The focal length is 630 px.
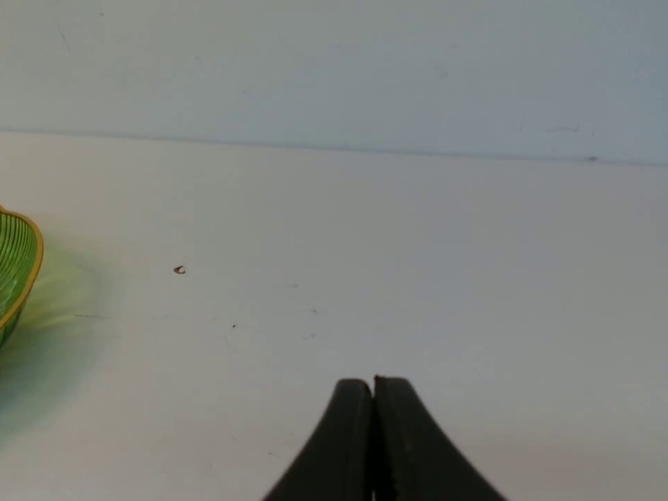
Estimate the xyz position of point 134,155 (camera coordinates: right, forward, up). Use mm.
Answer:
(-172, 555, 82)

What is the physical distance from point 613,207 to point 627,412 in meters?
0.221

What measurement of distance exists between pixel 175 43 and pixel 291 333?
29.5cm

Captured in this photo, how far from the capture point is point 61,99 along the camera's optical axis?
57.0 centimetres

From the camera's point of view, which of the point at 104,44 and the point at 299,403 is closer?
the point at 299,403

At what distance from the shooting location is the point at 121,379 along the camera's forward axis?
33.0cm

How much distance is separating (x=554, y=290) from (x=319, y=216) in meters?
0.175

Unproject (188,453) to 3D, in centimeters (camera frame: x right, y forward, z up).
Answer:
(-6.6, 29.1, -9.3)

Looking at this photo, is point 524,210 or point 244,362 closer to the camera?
point 244,362

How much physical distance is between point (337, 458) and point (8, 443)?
0.266 m

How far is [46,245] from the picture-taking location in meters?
0.436

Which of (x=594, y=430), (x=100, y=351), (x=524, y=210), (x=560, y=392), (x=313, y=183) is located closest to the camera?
(x=594, y=430)

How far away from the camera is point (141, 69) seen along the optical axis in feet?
1.790

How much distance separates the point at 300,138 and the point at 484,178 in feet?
0.547

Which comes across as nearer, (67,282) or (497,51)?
(67,282)

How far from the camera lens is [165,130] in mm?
577

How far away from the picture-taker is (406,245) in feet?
1.439

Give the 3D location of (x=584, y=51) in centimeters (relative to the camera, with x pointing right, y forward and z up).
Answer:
(19.7, 49.7, 15.7)

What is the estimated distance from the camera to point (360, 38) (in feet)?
1.671

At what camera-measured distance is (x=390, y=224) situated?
18.20 inches

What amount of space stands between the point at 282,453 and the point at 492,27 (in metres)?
0.366

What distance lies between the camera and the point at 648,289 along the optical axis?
397 millimetres

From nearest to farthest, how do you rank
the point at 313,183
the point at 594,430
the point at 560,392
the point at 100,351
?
the point at 594,430
the point at 560,392
the point at 100,351
the point at 313,183
